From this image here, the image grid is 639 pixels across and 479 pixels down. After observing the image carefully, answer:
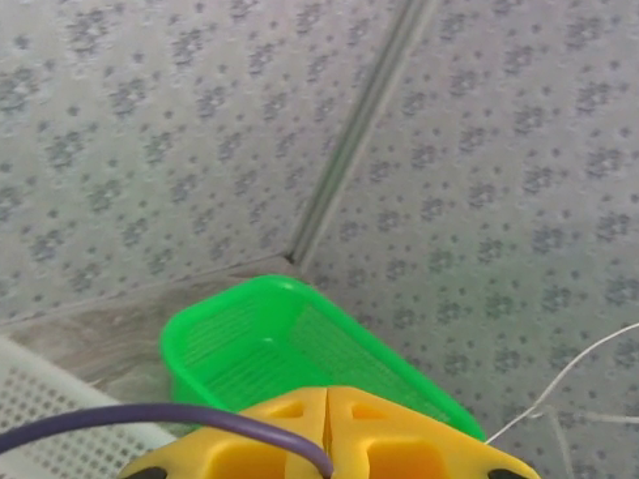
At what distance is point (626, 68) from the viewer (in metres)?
0.640

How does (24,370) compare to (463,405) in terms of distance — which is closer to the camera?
(24,370)

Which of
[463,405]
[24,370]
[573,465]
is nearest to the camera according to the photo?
[24,370]

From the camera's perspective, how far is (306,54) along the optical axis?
708 millimetres

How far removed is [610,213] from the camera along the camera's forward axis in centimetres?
67.7

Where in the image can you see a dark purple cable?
[90,418]

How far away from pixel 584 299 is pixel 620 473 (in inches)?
9.79

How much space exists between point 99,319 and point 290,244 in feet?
1.357

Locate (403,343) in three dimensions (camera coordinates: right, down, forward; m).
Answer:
(0.148, 0.184, 0.912)

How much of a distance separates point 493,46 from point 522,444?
60.8 cm

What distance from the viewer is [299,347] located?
74.9 centimetres

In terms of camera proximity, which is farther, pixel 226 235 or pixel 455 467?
pixel 226 235

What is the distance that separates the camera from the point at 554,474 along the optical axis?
2.552ft

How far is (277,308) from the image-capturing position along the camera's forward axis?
29.07 inches

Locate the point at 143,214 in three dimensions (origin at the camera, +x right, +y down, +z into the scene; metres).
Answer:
(-0.234, -0.033, 0.679)

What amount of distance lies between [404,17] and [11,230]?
62.3cm

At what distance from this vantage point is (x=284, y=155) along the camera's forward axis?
0.819 meters

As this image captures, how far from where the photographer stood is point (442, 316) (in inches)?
33.75
